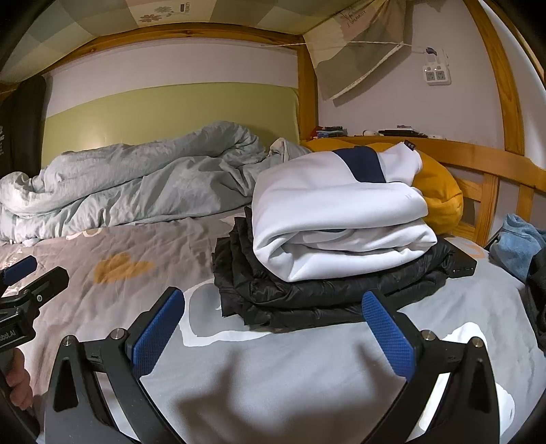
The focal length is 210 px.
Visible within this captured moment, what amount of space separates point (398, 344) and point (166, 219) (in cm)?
58.7

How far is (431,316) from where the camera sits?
0.544ft

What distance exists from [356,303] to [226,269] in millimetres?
140

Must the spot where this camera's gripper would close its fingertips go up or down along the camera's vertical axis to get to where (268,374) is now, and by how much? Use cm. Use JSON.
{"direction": "down", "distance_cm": 8.1}

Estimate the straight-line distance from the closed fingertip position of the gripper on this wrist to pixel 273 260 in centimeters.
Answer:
3.8

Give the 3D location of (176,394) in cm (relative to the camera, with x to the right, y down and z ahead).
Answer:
(-7.7, 13.3, 11.5)

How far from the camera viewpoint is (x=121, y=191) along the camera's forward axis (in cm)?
49.4

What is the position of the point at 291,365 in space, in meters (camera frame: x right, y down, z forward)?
(0.016, 0.114, 0.147)

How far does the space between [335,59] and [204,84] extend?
630mm

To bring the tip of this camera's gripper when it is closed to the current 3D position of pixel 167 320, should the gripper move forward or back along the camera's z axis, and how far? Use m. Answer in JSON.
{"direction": "back", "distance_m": 0.042}

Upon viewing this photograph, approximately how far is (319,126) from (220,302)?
1.072 m

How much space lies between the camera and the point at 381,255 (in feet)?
0.597

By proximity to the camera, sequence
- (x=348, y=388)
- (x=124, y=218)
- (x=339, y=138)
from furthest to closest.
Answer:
(x=339, y=138), (x=124, y=218), (x=348, y=388)

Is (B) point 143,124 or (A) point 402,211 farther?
(B) point 143,124

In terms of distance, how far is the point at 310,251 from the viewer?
0.587ft

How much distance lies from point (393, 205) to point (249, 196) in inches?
22.67

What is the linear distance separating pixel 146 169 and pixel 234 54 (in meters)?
0.794

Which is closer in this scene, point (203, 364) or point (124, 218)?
point (203, 364)

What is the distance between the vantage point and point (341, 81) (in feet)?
2.324

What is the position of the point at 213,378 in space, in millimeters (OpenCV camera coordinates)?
(-48, 123, 135)

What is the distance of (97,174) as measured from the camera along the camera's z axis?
18.03 inches

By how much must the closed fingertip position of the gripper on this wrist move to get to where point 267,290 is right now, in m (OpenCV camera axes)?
(-0.006, 0.016, 0.043)

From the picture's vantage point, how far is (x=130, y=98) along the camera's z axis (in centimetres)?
67.8

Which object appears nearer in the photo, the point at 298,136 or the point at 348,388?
the point at 348,388

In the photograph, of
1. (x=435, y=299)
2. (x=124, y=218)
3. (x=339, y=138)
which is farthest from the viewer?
(x=339, y=138)

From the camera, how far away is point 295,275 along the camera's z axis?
0.175 m

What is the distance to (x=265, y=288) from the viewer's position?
0.570 ft
